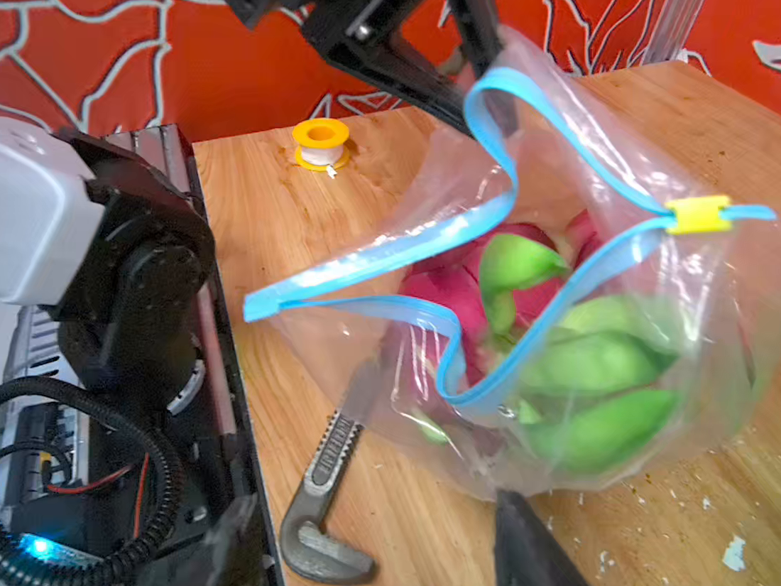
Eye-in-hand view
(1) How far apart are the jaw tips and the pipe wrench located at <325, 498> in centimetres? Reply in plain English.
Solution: Approximately 18.2 centimeters.
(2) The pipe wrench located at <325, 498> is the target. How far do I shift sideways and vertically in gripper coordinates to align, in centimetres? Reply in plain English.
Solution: Move the gripper 3.1 centimeters left and 14.0 centimeters down.
